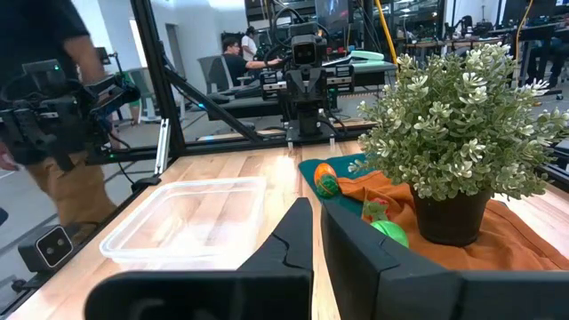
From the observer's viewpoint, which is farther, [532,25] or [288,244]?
[532,25]

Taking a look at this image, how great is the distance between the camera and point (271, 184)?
0.563 metres

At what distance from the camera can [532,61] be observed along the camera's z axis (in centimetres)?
357.3

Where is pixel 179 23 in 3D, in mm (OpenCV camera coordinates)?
(-1607, -2189, 4492)

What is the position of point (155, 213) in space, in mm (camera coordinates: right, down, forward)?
(-172, 69, 391)

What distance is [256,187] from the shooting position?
43.1cm

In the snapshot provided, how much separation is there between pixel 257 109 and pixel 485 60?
0.897m

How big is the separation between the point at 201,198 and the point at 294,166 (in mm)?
239

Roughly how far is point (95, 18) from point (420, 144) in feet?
15.113

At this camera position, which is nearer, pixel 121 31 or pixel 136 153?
pixel 136 153

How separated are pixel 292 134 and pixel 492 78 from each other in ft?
1.790

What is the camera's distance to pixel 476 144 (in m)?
0.240

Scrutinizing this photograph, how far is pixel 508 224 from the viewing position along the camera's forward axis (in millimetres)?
352

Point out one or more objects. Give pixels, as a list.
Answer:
- person [43,34]

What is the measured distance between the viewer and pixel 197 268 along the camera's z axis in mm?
295

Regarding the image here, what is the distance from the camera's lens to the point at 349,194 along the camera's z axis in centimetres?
47.0

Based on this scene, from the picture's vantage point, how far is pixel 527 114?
0.830ft

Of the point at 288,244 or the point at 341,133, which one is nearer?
the point at 288,244
